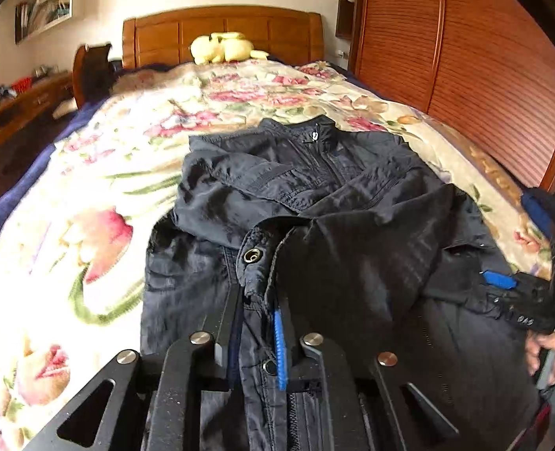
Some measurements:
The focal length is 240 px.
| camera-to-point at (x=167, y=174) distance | 35.8 centimeters. |
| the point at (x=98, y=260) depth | 22.2 centimeters. |
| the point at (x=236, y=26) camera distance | 115.7 centimeters. |
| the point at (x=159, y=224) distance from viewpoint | 24.2 centimeters. |
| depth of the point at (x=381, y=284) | 19.5 centimeters. |
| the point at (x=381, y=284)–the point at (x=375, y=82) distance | 137.2 centimeters. |
